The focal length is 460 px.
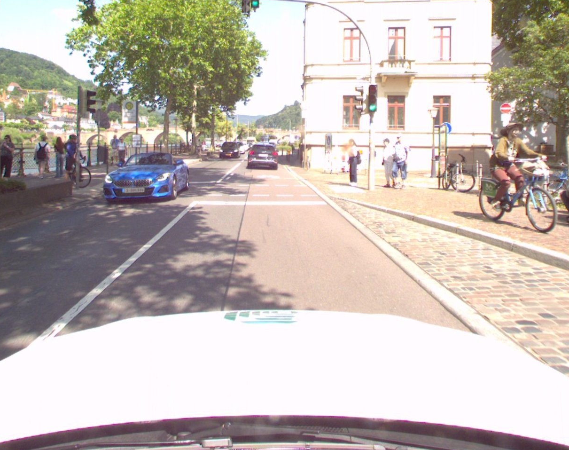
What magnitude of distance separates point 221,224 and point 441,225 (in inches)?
153

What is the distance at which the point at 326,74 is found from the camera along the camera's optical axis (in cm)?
2740

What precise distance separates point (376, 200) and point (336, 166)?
1305cm

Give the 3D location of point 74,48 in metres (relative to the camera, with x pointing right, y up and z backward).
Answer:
(-14.39, 11.75, -28.66)

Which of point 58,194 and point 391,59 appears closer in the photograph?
point 58,194

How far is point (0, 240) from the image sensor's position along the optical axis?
24.4ft

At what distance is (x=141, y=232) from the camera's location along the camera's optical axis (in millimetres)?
7823

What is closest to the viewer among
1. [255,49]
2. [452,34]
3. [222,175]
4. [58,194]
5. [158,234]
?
[158,234]

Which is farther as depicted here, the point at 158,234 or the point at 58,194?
the point at 58,194

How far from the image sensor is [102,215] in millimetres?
9891

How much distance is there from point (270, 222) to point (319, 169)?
19.3m

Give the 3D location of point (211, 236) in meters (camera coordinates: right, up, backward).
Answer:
(-1.22, -0.17, -7.61)

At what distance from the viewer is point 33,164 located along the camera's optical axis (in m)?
18.8

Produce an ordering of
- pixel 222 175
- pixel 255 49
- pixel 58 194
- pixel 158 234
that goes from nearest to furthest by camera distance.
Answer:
1. pixel 158 234
2. pixel 58 194
3. pixel 222 175
4. pixel 255 49

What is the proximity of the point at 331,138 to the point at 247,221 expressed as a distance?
54.3 feet

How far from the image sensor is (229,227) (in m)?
8.22

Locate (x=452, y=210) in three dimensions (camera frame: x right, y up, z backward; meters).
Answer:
(3.25, 0.31, -9.28)

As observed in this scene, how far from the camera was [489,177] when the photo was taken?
8.16 meters

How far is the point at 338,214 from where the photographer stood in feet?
32.2

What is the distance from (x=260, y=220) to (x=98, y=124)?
18.7 meters

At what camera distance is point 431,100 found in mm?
27161

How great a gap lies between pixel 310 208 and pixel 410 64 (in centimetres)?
1983

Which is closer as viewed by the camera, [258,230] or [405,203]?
[258,230]
